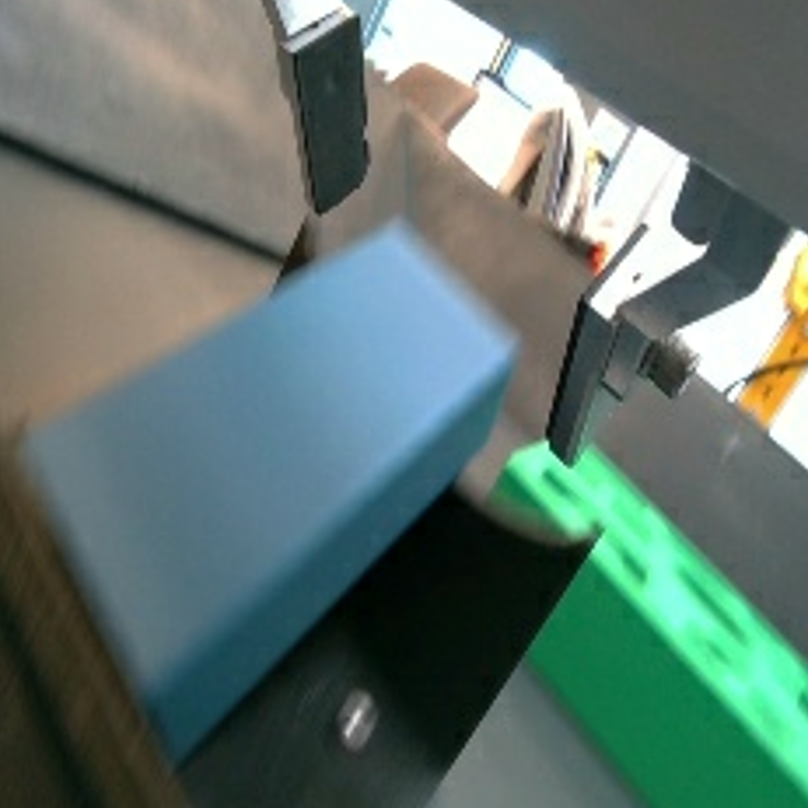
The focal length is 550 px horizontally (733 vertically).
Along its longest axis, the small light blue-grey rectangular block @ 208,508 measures one hundred three millimetres.
